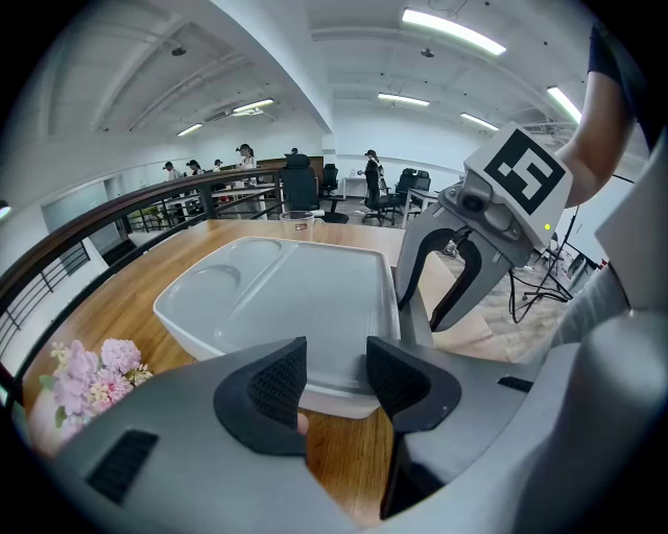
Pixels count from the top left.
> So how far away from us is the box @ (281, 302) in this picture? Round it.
In this image, the depth of the box @ (281, 302) is roughly 15 cm.
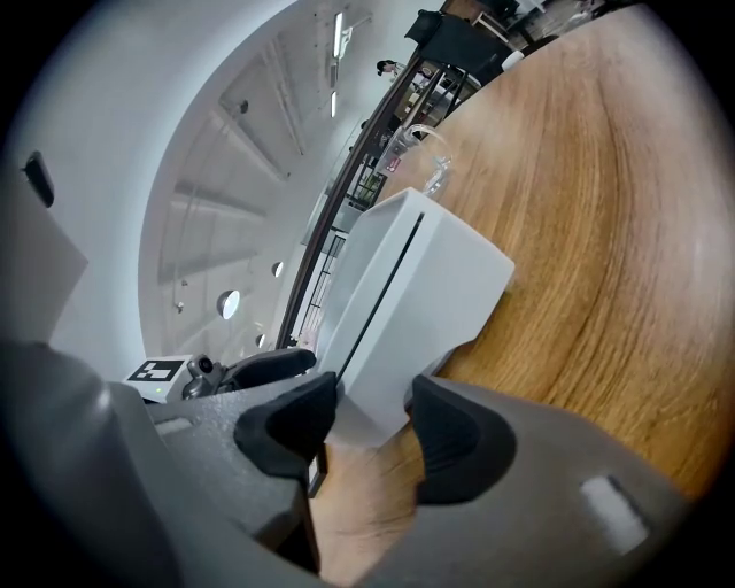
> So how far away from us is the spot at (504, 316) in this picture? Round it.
In this image, the depth of the spot at (504, 316) is roughly 9 cm.
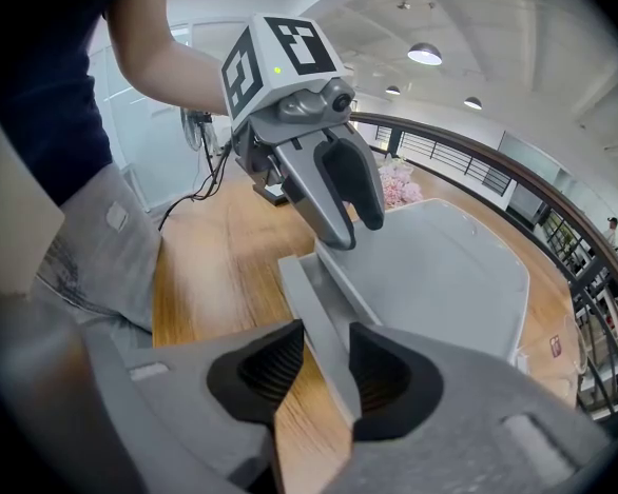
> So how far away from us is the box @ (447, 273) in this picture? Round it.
In this image, the depth of the box @ (447, 273) is roughly 12 cm.
